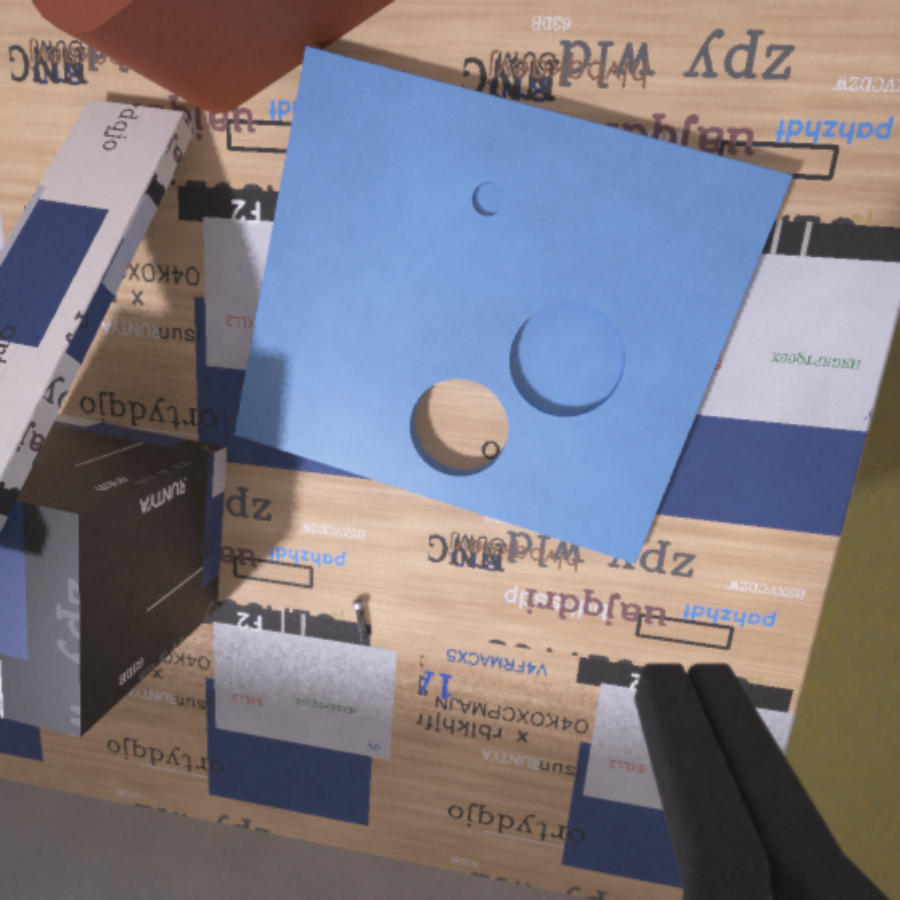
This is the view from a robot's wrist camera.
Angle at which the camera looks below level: 74°
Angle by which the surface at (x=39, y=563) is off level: 0°
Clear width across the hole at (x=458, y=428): 0.043m
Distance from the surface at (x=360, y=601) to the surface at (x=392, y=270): 0.156m
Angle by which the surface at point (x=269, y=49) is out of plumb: 0°
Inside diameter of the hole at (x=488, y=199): 0.013m
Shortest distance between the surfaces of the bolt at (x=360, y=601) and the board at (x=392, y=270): 0.065m
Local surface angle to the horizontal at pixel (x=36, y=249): 35°
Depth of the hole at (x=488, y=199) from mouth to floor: 0.003m
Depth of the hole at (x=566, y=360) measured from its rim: 0.007m
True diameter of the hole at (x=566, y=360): 0.046m
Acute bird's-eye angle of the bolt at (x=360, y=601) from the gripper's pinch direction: 84°
